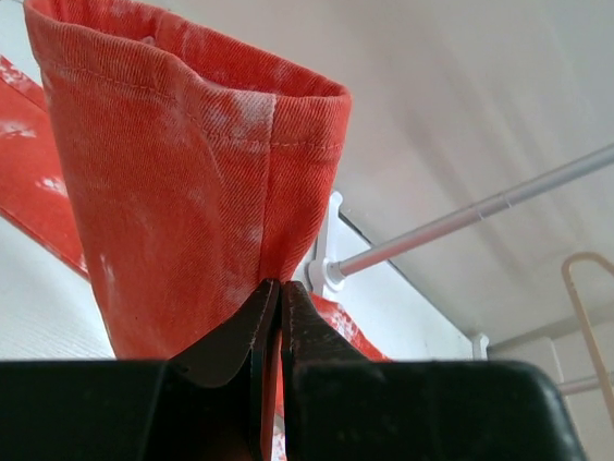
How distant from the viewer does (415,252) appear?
2.859ft

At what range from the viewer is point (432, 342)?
86.4 cm

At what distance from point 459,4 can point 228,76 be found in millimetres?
495

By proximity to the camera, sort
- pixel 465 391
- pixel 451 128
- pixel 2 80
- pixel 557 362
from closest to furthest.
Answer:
1. pixel 465 391
2. pixel 2 80
3. pixel 451 128
4. pixel 557 362

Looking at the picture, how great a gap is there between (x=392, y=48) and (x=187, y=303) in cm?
52.5

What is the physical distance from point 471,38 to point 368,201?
0.314 metres

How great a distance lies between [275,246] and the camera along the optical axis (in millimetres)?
148

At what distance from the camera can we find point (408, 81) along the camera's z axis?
24.46 inches

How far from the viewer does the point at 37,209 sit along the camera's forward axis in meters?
0.360

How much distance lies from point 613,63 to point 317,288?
0.502 meters

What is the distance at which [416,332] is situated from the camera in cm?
82.9

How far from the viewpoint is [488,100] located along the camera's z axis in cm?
63.5

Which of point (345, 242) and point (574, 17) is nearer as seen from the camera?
point (574, 17)

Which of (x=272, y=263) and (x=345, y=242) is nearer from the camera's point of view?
(x=272, y=263)

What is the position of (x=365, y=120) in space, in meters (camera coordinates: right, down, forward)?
(0.091, -0.172, 0.673)

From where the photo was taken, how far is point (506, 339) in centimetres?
105.6

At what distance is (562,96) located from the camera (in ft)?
2.026

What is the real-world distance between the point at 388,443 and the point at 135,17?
0.177 meters

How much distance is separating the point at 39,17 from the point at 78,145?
0.148ft

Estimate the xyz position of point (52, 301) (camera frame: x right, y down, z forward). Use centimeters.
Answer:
(-21.6, 6.0, 35.2)

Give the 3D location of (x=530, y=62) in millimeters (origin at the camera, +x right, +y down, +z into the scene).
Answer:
(305, -228, 587)

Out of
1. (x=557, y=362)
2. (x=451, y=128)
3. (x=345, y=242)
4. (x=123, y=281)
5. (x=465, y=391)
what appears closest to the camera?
(x=465, y=391)

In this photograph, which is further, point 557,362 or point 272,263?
point 557,362
